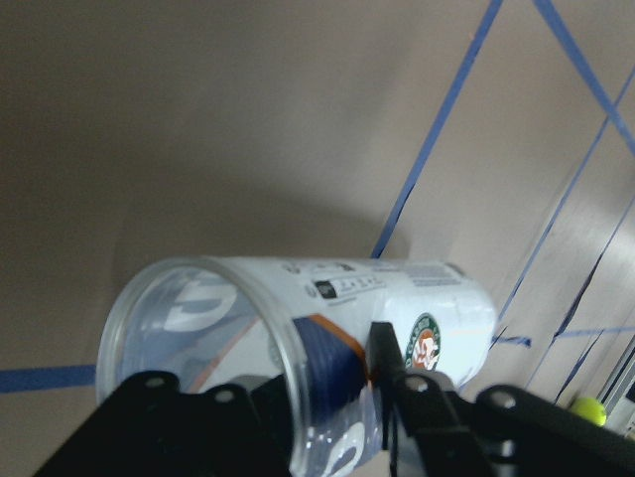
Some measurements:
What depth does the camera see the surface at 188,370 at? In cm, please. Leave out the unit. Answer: 17.3
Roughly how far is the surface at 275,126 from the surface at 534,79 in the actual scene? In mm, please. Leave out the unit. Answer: 205
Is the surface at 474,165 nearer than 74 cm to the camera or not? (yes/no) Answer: Yes.
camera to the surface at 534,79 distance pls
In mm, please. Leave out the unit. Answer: 306
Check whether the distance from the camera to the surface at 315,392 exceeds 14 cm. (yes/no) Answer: No.
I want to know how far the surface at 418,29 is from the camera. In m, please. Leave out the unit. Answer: 0.218
